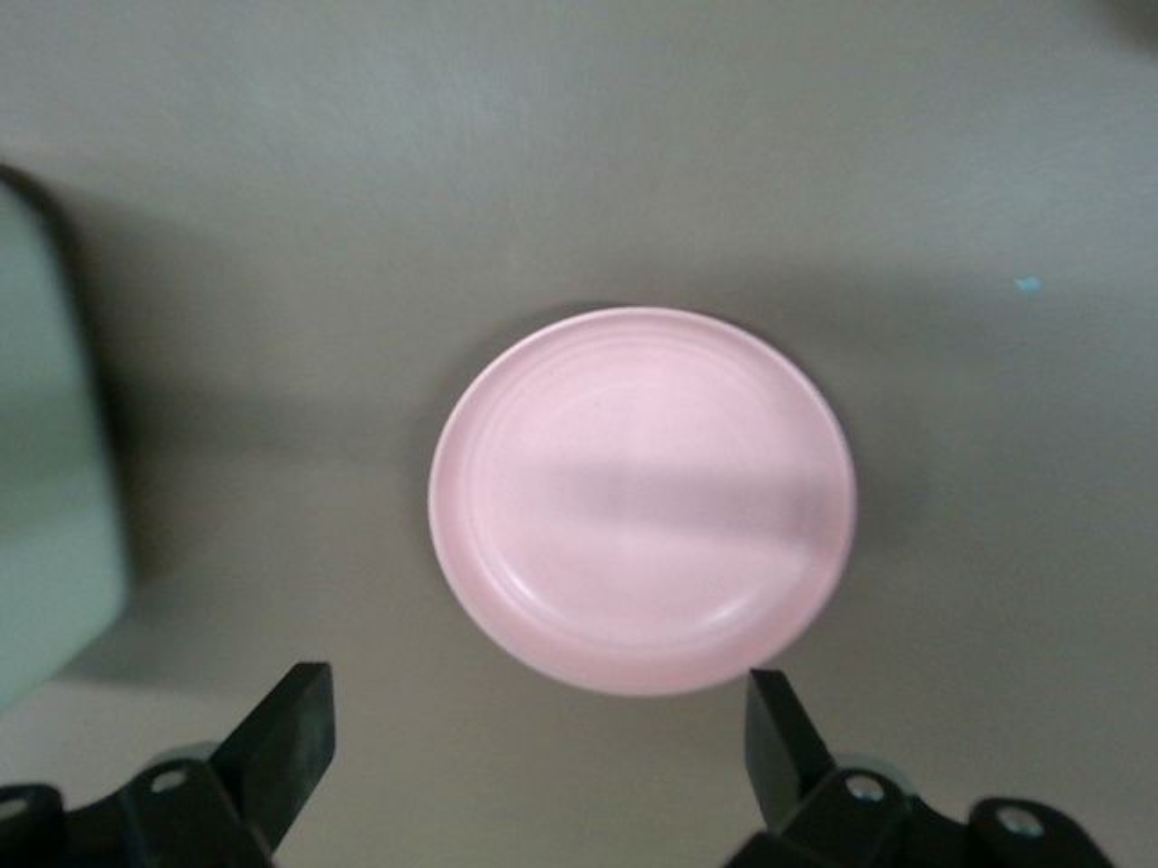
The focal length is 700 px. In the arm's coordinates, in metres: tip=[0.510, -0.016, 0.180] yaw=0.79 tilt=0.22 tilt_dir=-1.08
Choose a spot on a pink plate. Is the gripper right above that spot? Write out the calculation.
Pink plate: at (645, 489)
Going straight down, the gripper lands at: (587, 456)
Error right in the image ≈ 0.028 m
Error up in the image ≈ -0.017 m
Image right, in the arm's axes = (cos(yaw), sin(yaw)) = (cos(0.79), sin(0.79)) = (0.704, 0.710)
Image up, in the arm's axes = (-sin(yaw), cos(yaw)) = (-0.710, 0.704)
Move = error right × image right + error up × image up = 0.028 × (0.704, 0.710) + (-0.017) × (-0.710, 0.704) = (0.032, 0.008) m
Goal = tip + move = (0.510, -0.016) + (0.032, 0.008) = (0.542, -0.008) m
Distance to move = √(0.032² + 0.008²) = 0.033 m
Lined up (within 0.02 m)? 0.033 ≥ 0.02, so no
